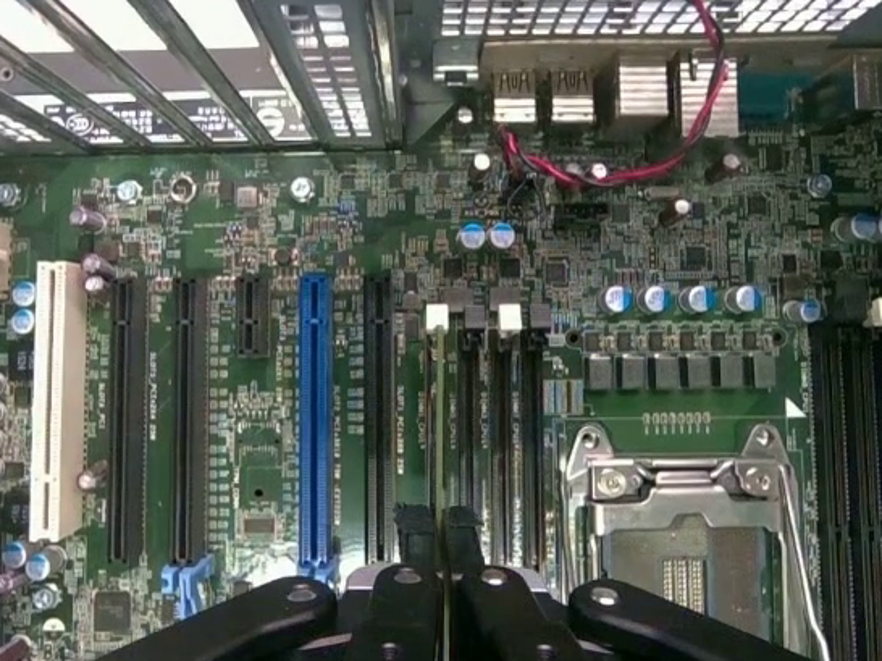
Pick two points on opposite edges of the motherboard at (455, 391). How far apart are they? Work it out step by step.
Real span ≈ 26.5 cm
Endpoints: (2, 402), (809, 384)
Span in the image = √((809 - 2)² + (402 - 384)²) = 807 px
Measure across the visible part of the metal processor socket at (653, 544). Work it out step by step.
Real span ≈ 7.4 cm
Endpoints: (566, 544), (803, 544)
Span in the image = 803 - 566 = 237 px
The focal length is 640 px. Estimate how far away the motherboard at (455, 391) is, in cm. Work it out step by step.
Depth = focal length × real span / span in the image = 640 × 26.5 / 807 = 21.0 cm
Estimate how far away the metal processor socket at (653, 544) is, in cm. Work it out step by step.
Depth = focal length × real span / span in the image = 640 × 7.4 / 237 = 20.0 cm
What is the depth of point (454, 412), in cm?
20.6
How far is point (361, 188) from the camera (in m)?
0.213
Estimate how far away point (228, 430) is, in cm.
20.8
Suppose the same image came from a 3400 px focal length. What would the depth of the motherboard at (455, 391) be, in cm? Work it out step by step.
Depth = focal length × real span / span in the image = 3400 × 26.5 / 807 = 111.6 cm
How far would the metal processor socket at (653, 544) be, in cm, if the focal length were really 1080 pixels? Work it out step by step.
Depth = focal length × real span / span in the image = 1080 × 7.4 / 237 = 33.7 cm
